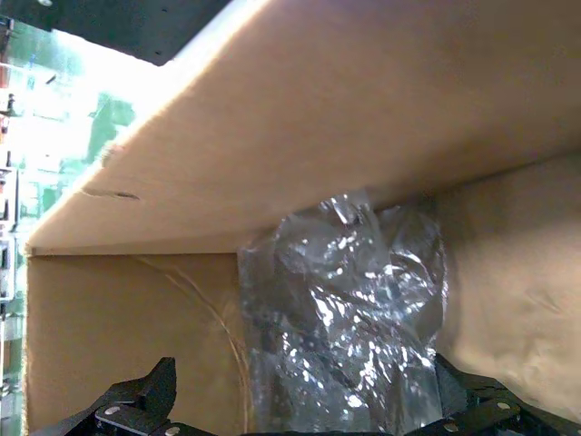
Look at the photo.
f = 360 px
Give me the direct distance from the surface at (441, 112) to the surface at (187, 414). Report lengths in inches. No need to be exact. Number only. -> 10
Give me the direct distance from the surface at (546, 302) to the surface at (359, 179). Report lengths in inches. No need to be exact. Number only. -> 4
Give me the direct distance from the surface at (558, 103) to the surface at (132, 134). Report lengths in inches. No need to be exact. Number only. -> 5
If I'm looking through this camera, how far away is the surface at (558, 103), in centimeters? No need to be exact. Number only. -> 11
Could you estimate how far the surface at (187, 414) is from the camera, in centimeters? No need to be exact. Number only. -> 24
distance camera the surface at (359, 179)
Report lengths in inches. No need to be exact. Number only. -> 6
